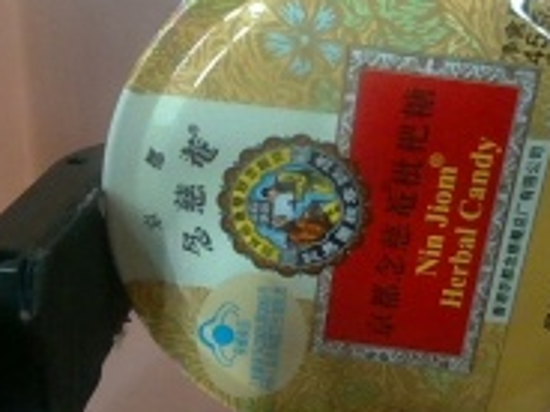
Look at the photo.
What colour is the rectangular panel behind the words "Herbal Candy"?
Red

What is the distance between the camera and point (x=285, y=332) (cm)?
8.6 cm

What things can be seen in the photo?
A round Nin Jiom Herbal Candy tin and a black gripper part are in view, against a pinkish background.

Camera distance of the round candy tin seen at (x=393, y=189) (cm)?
7.7 cm

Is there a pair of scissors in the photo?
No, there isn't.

